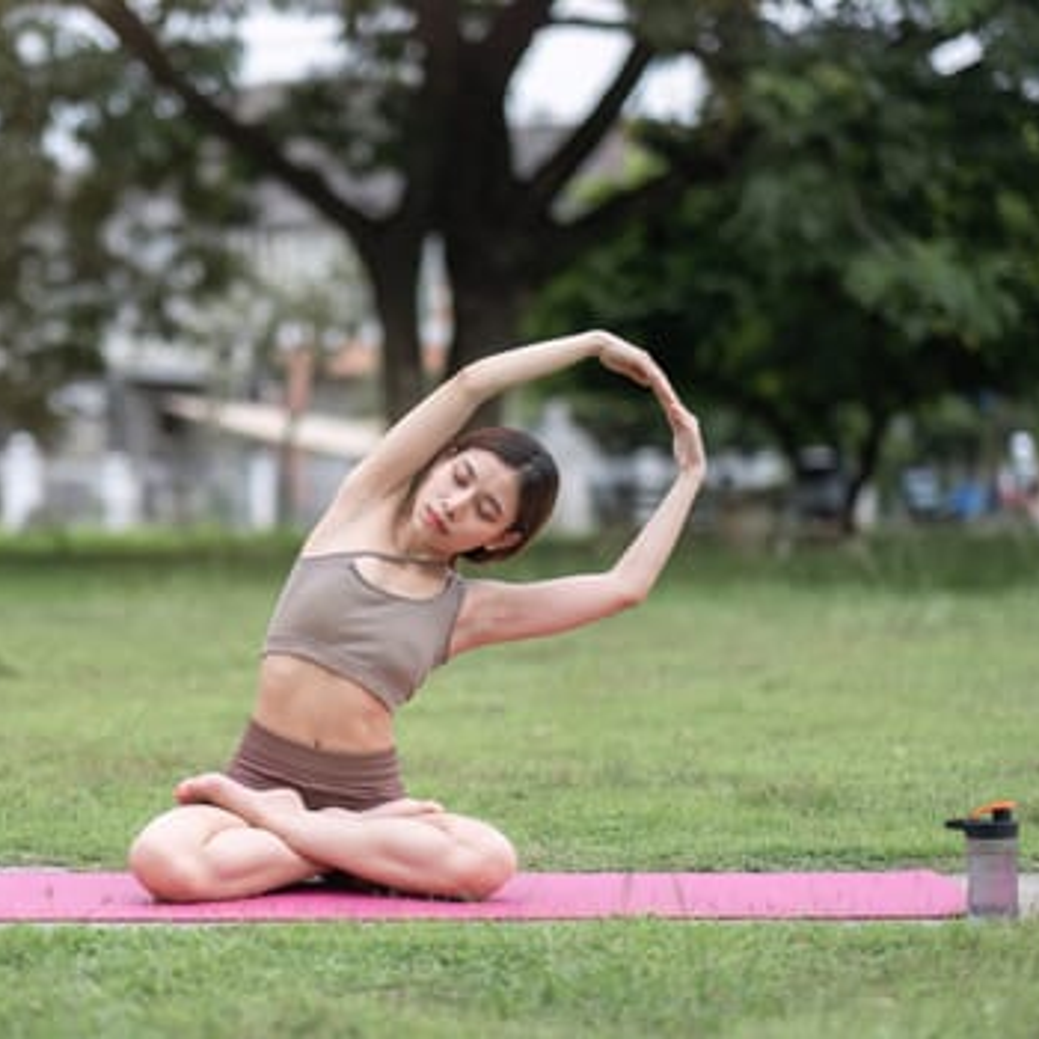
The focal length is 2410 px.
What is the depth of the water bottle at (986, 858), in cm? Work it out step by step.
Endpoints: (984, 805), (1013, 917)
True size ~ 28.0 cm
Size in pixels = sqrt((1013 - 984)**2 + (917 - 805)**2) = 116 px
Distance = focal length * true size / size in pixels = 2410 * 28.0 / 116 = 581.7 cm
